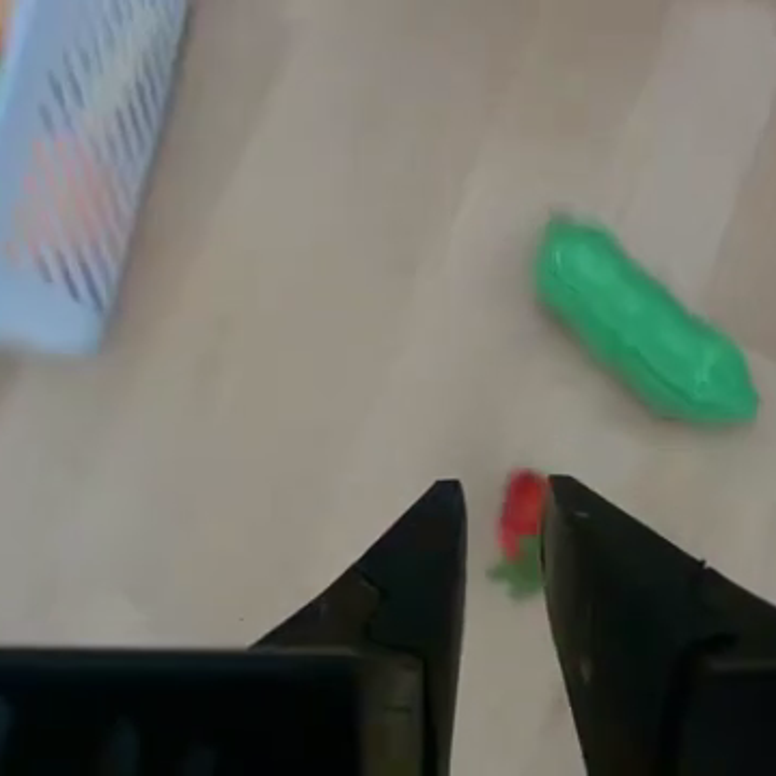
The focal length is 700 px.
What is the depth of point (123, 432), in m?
0.257
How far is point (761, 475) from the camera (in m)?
0.225
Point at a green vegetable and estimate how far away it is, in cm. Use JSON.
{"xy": [671, 356], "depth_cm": 21.1}
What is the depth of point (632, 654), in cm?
6.3
